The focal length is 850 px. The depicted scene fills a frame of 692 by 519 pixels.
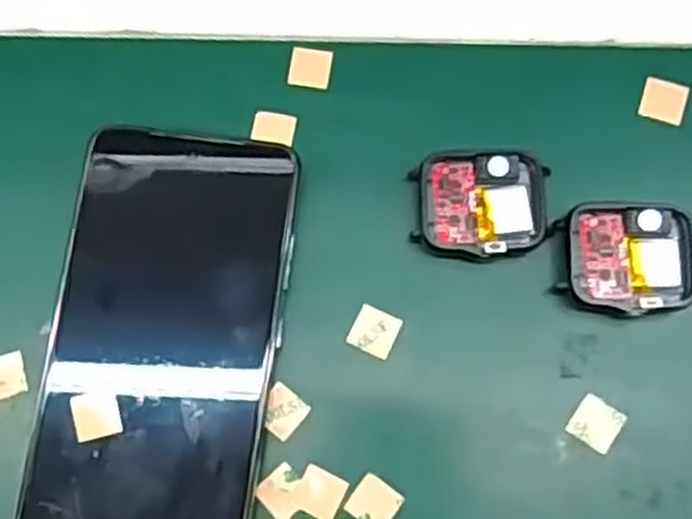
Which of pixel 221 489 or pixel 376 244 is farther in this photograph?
pixel 376 244

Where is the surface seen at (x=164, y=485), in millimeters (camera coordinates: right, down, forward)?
(-61, 76, 280)

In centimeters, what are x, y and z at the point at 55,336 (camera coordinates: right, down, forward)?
(-10.1, 2.7, 29.0)

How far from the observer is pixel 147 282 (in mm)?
296

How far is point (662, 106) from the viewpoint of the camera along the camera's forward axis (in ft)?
1.055

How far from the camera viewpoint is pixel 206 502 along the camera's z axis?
27.8cm

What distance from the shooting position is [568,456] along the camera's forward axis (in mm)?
295

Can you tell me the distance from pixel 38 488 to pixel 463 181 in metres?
0.181

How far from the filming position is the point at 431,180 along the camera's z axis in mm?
307

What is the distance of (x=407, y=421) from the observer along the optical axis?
0.298 metres

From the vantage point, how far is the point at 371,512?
289 millimetres

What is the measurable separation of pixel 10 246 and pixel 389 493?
16.4 cm

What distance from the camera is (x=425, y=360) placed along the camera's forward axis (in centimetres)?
30.3

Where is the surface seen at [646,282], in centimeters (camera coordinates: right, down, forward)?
(10.2, 0.8, 29.9)

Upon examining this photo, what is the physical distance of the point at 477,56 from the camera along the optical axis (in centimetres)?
32.4

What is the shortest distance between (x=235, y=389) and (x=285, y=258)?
4.9 centimetres

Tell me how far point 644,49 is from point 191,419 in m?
0.214

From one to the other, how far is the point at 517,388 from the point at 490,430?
0.018m

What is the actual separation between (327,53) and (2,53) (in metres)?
0.124
